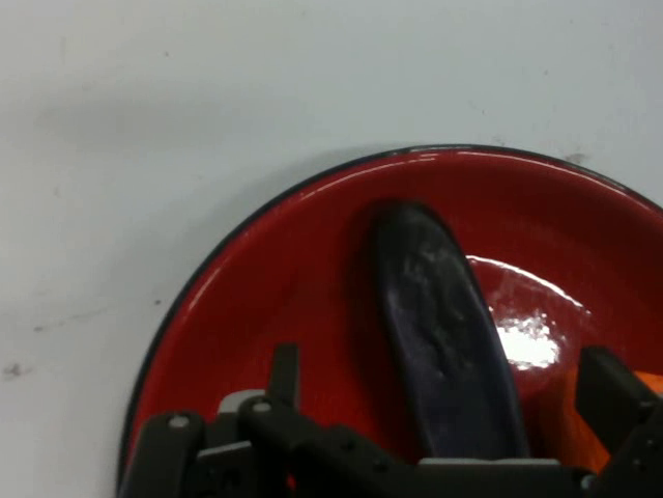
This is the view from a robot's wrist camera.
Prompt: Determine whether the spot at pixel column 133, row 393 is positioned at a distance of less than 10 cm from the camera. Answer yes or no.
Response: no

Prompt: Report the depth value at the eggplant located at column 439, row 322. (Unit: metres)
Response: 0.234 m, roughly.

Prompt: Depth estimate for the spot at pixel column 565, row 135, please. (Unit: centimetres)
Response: I'd estimate 30.2 cm.

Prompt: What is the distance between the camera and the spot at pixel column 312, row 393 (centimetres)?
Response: It's 25.3 cm away.

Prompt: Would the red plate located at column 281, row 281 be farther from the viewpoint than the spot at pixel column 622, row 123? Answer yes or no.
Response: no

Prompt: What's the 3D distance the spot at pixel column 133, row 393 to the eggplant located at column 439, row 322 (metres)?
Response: Looks like 0.119 m.

